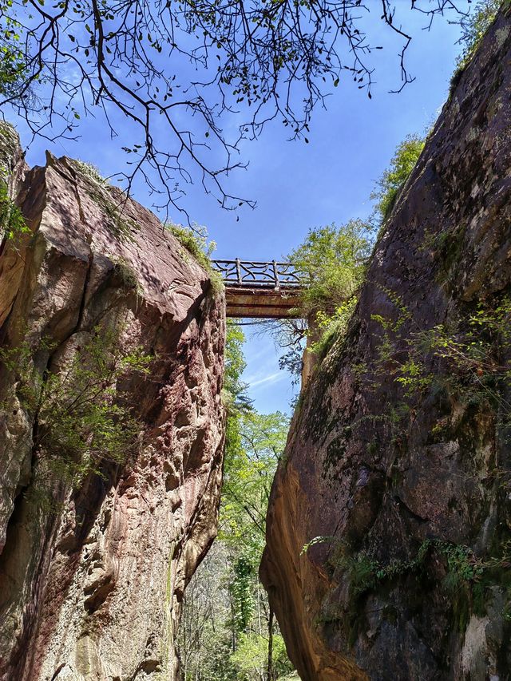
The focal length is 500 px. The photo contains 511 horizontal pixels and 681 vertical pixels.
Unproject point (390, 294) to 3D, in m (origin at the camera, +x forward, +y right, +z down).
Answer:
(7.56, 2.05, -0.71)

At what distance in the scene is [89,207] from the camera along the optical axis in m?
8.24

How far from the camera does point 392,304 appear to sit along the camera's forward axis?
7816mm

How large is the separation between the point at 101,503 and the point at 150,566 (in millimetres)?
1541

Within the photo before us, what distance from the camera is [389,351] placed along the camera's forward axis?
7.03m

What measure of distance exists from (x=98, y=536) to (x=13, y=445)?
7.15 ft

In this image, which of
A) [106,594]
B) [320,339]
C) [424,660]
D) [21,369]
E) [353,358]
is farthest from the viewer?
[320,339]

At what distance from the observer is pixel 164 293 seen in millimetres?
8844

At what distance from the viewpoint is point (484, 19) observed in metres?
8.62

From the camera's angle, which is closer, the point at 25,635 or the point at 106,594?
the point at 25,635

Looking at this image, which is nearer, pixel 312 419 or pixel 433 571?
pixel 433 571

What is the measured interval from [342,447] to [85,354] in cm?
408

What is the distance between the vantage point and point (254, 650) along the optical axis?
1780cm

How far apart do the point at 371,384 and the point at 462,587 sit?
3.41 meters

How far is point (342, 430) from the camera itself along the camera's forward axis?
793 cm

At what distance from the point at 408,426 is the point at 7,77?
556cm

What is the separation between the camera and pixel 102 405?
251 inches

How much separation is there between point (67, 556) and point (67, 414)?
1.88 metres

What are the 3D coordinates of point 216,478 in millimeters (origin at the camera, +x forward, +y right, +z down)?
(11383, -888, 3167)

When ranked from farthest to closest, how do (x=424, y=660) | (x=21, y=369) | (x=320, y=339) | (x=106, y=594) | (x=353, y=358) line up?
1. (x=320, y=339)
2. (x=353, y=358)
3. (x=106, y=594)
4. (x=21, y=369)
5. (x=424, y=660)

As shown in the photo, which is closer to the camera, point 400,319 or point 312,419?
point 400,319

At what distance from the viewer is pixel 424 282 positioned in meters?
7.32

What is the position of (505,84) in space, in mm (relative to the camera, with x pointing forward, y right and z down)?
(6539, 3286, -3376)
